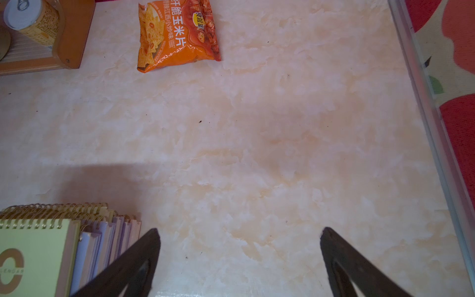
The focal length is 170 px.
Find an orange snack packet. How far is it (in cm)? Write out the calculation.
Pixel: (178, 40)
Opposite edges: (140, 38), (214, 26)
Size in the image = √((214 - 140)² + (38 - 26)²) = 75 px
Real size ≈ 13.5 cm
Depth = focal length × real size / size in the image = 170 × 13.5 / 75 = 30.6 cm
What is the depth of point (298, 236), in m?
0.222
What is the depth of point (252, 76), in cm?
29.4
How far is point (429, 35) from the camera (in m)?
0.281
